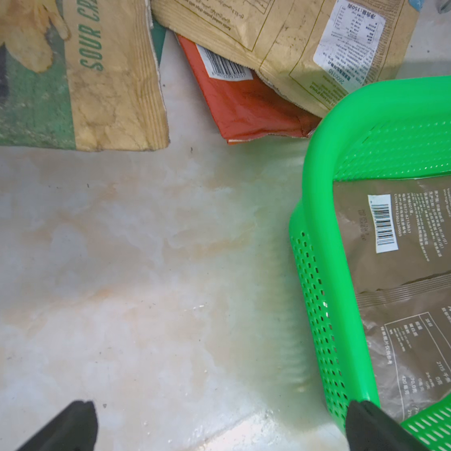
After turning this image 90 degrees to the right, is the basket near (417,128) in the top or bottom half?
Answer:
bottom
Which way should the gripper drift, right or left, to bump into the basket near (417,128)?
Answer:
right
